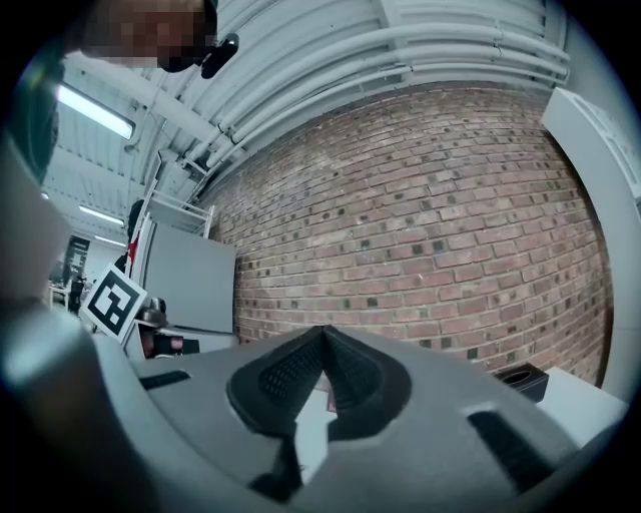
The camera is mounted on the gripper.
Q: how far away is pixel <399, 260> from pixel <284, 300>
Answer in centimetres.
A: About 56.0 cm, straight-line.
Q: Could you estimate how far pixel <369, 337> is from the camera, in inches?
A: Close to 3.4 in.
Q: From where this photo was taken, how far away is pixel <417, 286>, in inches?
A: It's about 19.2 in away.
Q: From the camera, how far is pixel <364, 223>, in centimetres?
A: Close to 63.2 cm.
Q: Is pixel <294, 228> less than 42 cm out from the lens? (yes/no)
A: No
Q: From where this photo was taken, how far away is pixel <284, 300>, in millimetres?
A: Maybe 730 mm.
